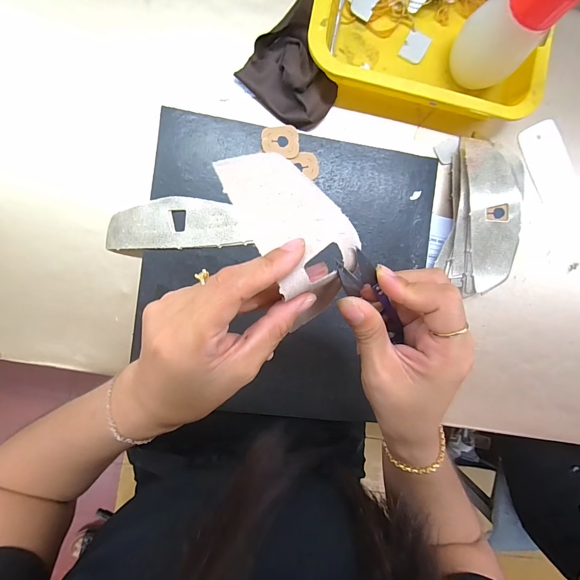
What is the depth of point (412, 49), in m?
0.35
